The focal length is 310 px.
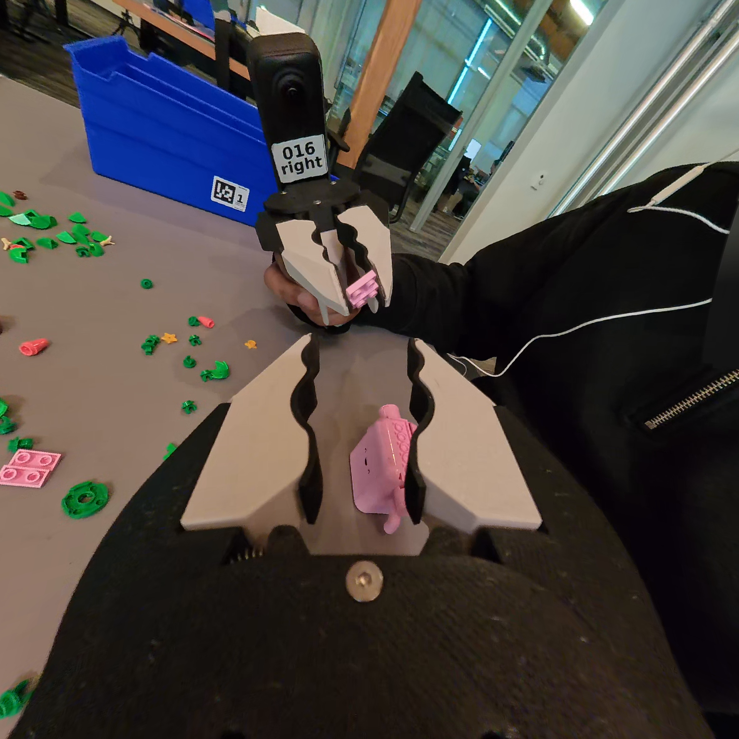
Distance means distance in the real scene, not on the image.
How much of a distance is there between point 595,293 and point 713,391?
11.7cm

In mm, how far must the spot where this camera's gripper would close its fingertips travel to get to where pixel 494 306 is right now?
280

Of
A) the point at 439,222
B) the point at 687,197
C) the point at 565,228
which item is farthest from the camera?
the point at 439,222

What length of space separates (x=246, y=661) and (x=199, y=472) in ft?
0.135

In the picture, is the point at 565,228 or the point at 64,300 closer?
the point at 64,300

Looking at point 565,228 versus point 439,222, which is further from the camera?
point 439,222

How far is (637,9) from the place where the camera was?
2.041 meters

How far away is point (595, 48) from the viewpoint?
2.161 meters

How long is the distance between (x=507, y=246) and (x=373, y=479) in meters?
0.338

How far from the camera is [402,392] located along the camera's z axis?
0.321m

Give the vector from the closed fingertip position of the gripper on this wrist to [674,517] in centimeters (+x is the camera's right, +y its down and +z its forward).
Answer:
(20.3, 11.3, 5.4)

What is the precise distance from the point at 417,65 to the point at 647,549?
6365 mm

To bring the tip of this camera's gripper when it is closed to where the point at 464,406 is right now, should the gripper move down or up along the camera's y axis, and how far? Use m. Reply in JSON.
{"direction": "down", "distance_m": 0.025}

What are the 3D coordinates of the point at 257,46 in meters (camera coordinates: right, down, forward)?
(-0.065, -0.188, 0.181)

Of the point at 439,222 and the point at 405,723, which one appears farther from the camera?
the point at 439,222

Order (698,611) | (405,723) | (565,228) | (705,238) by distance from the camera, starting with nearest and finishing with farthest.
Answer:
(405,723) → (698,611) → (705,238) → (565,228)

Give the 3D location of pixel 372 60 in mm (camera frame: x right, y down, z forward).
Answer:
(23, -2128, 2133)

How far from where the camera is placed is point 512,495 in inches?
2.66

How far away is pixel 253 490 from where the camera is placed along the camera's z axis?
0.068 metres

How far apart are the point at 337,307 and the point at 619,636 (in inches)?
5.71

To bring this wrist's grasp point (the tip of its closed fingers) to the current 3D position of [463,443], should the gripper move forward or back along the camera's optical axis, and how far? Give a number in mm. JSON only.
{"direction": "back", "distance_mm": 73}

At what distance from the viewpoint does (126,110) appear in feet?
0.996

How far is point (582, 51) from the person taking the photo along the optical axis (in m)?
2.230

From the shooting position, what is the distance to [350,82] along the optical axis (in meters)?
4.401

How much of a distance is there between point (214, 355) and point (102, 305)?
0.277 feet

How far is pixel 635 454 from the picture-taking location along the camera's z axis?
0.236 metres

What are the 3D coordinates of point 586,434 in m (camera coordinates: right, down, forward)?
(0.181, 0.055, 0.259)
